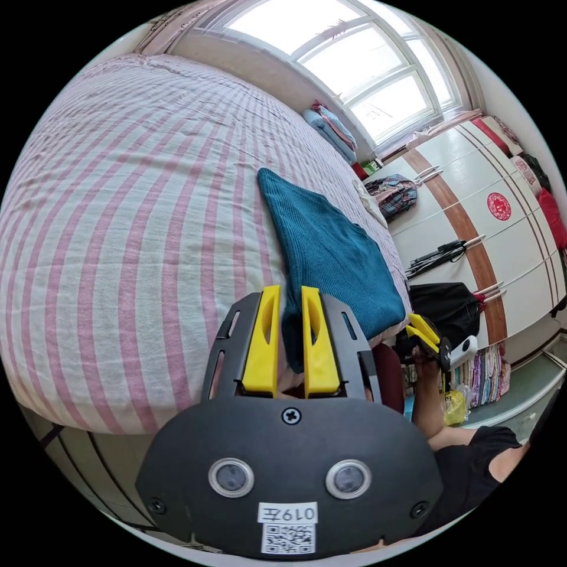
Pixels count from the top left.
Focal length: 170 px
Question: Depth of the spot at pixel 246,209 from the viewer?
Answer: Roughly 29.0 cm from the viewpoint.

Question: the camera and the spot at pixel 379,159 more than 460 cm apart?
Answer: no

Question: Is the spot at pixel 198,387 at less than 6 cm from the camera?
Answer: no

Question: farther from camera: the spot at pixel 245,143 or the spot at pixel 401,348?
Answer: the spot at pixel 401,348

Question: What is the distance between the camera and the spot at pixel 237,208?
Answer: The camera is 27.2 cm from the spot at pixel 237,208.

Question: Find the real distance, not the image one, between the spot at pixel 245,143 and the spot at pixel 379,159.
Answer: About 336.6 cm, straight-line.

